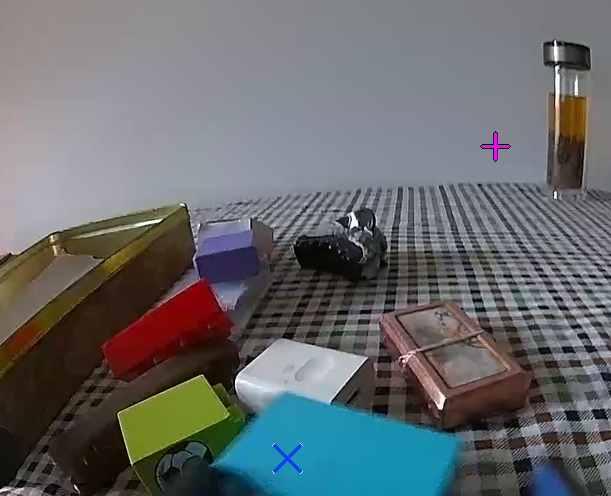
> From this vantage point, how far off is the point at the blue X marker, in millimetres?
94 millimetres.
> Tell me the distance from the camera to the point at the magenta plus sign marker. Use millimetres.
524 millimetres.
